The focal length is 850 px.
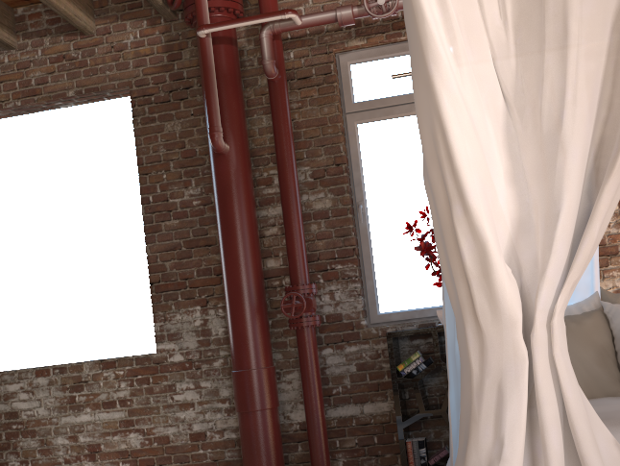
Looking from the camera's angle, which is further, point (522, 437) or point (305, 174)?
point (305, 174)

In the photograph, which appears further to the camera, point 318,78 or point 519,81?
point 318,78

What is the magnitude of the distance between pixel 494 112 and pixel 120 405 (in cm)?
439

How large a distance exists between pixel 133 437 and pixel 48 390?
689mm

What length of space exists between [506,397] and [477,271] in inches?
10.5

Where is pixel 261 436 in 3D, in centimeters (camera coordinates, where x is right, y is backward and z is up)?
(-29, -512, -124)

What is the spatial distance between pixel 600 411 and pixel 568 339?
0.54 m

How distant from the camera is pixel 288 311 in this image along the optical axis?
511 cm

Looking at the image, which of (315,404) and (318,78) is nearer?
(315,404)

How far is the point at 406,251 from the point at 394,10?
1.48 meters

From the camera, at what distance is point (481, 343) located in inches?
69.7

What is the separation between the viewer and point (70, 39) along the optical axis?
595 centimetres

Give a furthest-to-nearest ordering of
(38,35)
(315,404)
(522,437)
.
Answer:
(38,35), (315,404), (522,437)

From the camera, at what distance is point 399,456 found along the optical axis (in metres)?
5.23

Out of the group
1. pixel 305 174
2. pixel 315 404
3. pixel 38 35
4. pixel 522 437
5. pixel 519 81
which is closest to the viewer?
pixel 522 437

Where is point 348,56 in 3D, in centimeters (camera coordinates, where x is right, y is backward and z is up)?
(25, -558, 115)

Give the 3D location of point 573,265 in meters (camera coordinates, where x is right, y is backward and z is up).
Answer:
(0.54, -1.73, -0.07)

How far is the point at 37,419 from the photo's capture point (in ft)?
19.0

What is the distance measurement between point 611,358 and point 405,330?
169 centimetres

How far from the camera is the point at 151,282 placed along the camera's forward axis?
5.68 m

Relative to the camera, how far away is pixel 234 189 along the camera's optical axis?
528cm

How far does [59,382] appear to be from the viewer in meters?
5.77

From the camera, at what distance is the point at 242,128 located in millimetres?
5374
